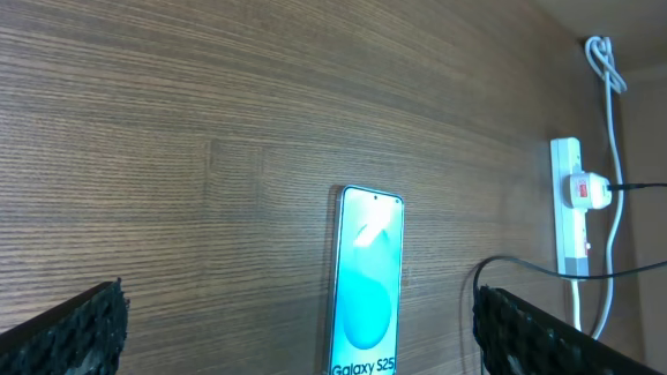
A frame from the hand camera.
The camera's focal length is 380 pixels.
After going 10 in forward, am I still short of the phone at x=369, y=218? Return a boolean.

False

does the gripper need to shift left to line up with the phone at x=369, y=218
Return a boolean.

False

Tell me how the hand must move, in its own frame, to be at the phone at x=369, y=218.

Right 1.9 in, down 3.5 in and forward 6.9 in

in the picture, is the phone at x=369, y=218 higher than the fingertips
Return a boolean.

True

